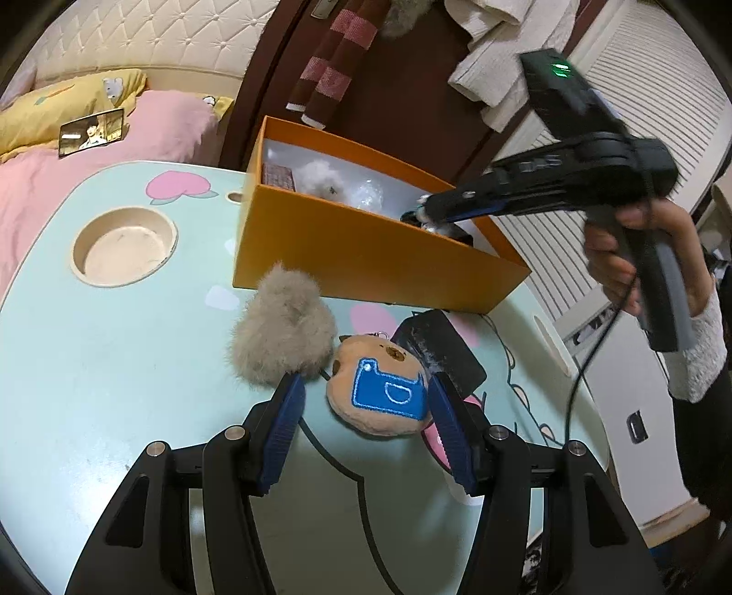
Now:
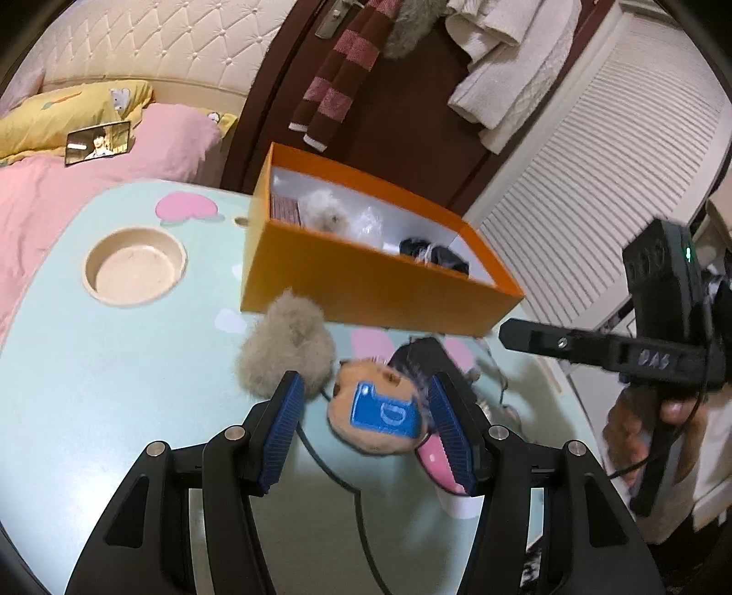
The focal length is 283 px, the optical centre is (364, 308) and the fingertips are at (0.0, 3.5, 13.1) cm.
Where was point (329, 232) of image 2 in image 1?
[325, 200]
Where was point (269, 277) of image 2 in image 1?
[261, 248]
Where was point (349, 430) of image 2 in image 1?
[350, 411]
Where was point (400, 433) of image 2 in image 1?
[405, 414]
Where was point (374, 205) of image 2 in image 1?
[373, 178]
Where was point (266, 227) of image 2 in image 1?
[257, 192]
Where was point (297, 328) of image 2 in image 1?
[292, 305]
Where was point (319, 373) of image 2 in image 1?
[318, 353]
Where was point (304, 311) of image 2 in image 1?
[298, 286]
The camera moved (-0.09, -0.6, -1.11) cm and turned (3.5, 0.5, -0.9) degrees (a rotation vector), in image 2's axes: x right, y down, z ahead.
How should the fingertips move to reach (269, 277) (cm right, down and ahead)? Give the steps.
Same point in image 1: (261, 248)
Lens distortion: too large to triangulate
Estimated depth ≈ 14.9 cm
Right of the camera ≈ -5.2 cm
Down from the camera ≈ -1.7 cm
Offset = (right, down, depth) - fingertips = (-5.2, -1.7, 14.9) - (0.0, 3.5, 13.1) = (-5.2, -5.2, 1.8) cm
Between the fingers? no
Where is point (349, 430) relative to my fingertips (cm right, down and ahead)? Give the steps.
Same point in image 1: (350, 411)
Lens distortion: small
With the camera's turn undone = (350, 411) rotated by (-3.5, -0.5, 0.9) degrees = (345, 431)
Disparity in x = 345 - 349 = -4 px, too small to triangulate
Estimated depth ≈ 12.5 cm
Right of the camera ≈ -0.7 cm
Down from the camera ≈ 5.8 cm
Offset = (right, down, depth) - fingertips = (-0.7, 5.8, 12.5) - (0.0, 3.5, 13.1) = (-0.7, 2.3, -0.6) cm
Between the fingers? no
